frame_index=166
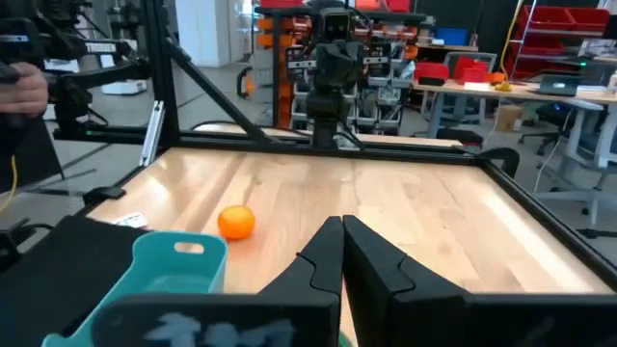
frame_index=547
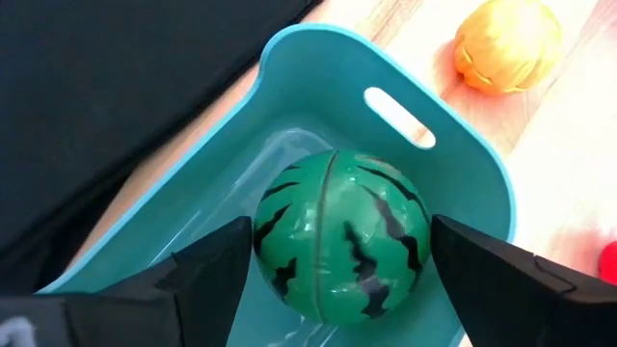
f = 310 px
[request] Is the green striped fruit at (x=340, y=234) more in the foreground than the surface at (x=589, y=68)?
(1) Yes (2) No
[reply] 1
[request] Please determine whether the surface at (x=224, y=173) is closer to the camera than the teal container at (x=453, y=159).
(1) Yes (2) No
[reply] 2
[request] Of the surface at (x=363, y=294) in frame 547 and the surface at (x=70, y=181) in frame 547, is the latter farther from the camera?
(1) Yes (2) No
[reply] 1
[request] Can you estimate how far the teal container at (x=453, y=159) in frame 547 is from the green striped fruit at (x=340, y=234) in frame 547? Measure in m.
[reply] 0.06 metres.
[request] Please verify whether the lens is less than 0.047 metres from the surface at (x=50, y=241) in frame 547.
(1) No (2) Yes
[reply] 1
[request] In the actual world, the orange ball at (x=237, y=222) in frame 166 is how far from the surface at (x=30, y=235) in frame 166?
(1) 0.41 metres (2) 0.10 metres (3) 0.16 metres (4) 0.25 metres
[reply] 4
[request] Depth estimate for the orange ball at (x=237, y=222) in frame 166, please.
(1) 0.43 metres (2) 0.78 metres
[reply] 1
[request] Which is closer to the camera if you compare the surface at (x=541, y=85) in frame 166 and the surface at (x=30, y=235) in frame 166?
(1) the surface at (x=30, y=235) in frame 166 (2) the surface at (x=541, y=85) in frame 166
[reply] 1
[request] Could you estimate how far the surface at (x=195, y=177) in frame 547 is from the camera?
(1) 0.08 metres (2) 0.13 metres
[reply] 2
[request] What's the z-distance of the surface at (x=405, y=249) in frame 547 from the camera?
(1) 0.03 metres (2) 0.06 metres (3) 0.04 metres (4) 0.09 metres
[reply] 4
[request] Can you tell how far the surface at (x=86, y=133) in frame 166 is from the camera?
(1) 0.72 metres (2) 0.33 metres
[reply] 1
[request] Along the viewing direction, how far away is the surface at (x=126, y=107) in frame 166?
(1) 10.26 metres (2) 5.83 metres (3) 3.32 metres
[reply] 3
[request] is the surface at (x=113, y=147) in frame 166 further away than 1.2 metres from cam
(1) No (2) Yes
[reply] 2
